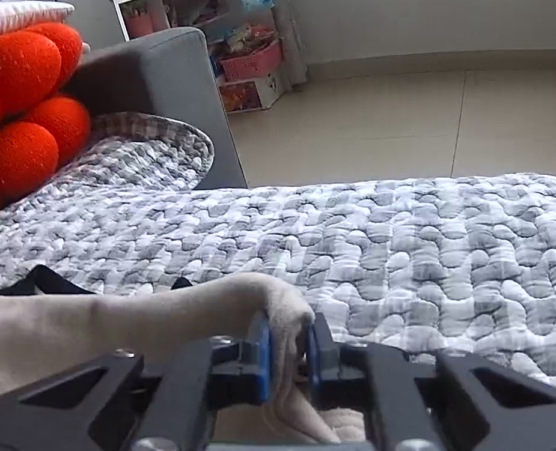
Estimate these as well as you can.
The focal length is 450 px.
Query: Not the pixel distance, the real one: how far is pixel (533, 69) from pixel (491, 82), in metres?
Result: 0.277
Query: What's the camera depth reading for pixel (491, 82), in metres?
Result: 1.658
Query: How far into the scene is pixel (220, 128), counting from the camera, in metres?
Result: 0.840
